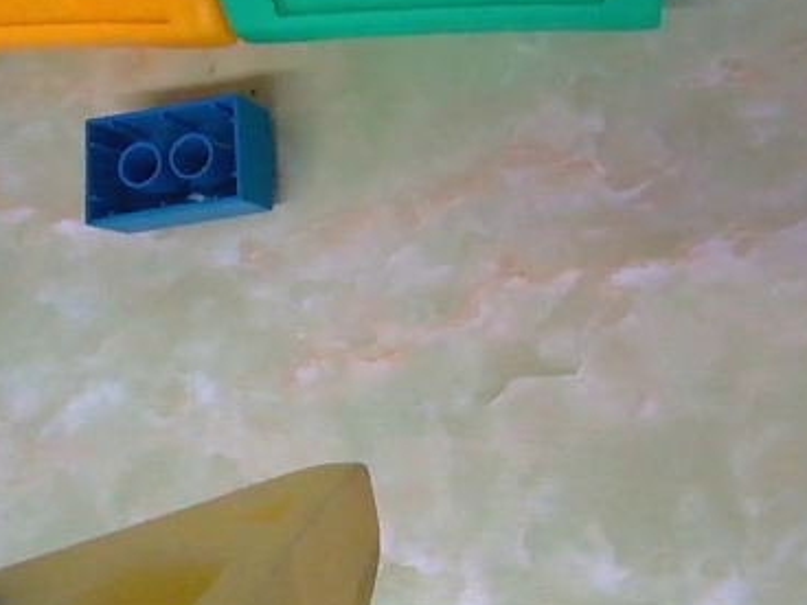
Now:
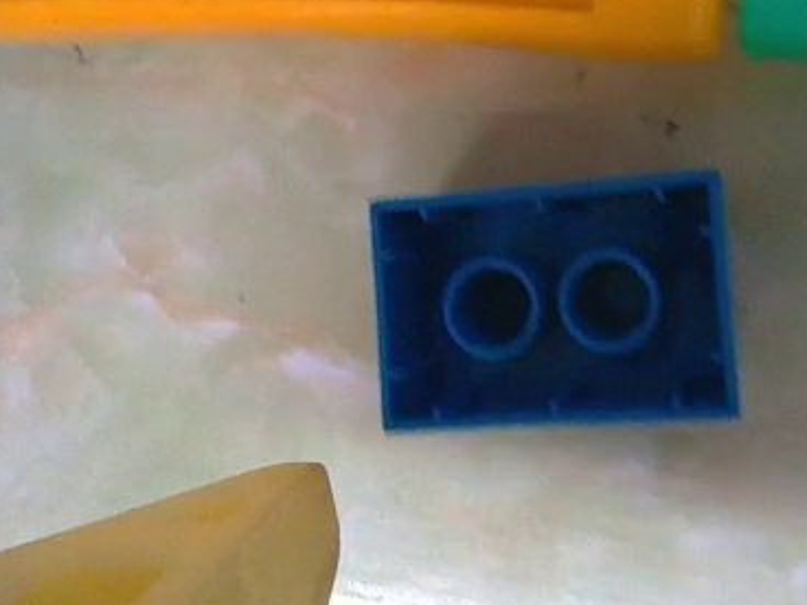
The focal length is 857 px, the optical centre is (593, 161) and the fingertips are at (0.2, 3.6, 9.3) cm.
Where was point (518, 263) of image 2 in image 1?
[153, 143]
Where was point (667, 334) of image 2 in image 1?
[217, 169]
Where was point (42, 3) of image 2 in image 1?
out of view
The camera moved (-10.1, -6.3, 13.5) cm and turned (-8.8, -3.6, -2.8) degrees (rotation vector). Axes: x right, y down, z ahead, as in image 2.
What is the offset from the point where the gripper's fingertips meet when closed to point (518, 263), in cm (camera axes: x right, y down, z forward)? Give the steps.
Same point in image 1: (153, 143)
Lens distortion: small
With the camera's turn undone = (153, 143) rotated by (8.8, 3.6, 2.8) degrees = (217, -8)
Disparity in x = 217 − 518 = -301 px
Pixels from centre = 217 − 593 = -376 px
Depth = (focal length × move right − pixels from centre × move ahead) ÷ disparity = (857 × (-10.1) − (-376) × 13.5) ÷ (-301) = (-8655.7 − (-5076)) ÷ (-301) = -3579.7 ÷ (-301) = 11.9 cm
Right of the camera = (x − centre x) × depth ÷ focal length = (518 − 593) × 11.9 ÷ 857 = -1.0 cm
Down from the camera = (y − centre y) × depth ÷ focal length = (263 − 161) × 11.9 ÷ 857 = 1.4 cm
From the fingertips = (right, down, depth) − fingertips = (-1.0, 1.4, 11.9) − (0.2, 3.6, 9.3) = (-1.2, -2.2, 2.6) cm
Between the fingers? no
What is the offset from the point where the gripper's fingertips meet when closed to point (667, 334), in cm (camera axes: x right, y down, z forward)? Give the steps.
Same point in image 1: (217, 169)
Lens distortion: small
With the camera's turn undone = (217, 169) rotated by (8.8, 3.6, 2.8) degrees = (279, 21)
Disparity in x = 279 − 667 = -388 px
Pixels from centre = 279 − 593 = -314 px
Depth = (focal length × move right − pixels from centre × move ahead) ÷ disparity = (857 × (-10.1) − (-314) × 13.5) ÷ (-388) = (-8655.7 − (-4239)) ÷ (-388) = -4416.7 ÷ (-388) = 11.4 cm
Right of the camera = (x − centre x) × depth ÷ focal length = (667 − 593) × 11.4 ÷ 857 = 1.0 cm
Down from the camera = (y − centre y) × depth ÷ focal length = (334 − 161) × 11.4 ÷ 857 = 2.3 cm
From the fingertips = (right, down, depth) − fingertips = (1.0, 2.3, 11.4) − (0.2, 3.6, 9.3) = (0.8, -1.3, 2.1) cm
Between the fingers? no
